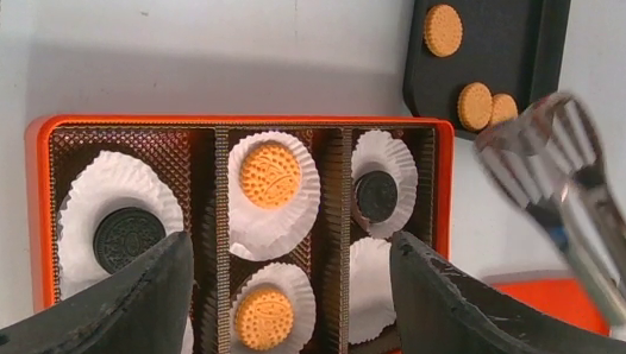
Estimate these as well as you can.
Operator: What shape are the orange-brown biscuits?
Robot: The orange-brown biscuits are round.
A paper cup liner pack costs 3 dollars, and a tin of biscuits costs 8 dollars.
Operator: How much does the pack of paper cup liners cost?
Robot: The pack of paper cup liners costs 3 dollars.
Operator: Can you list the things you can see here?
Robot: I can see a red-edged box with dividers, white paper cups, dark and golden cookies, a black tray, metal tongs and dark gripper fingers.
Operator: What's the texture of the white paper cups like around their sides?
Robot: Pleated and ruffled
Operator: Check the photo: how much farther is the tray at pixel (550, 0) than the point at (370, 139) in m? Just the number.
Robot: 0.166
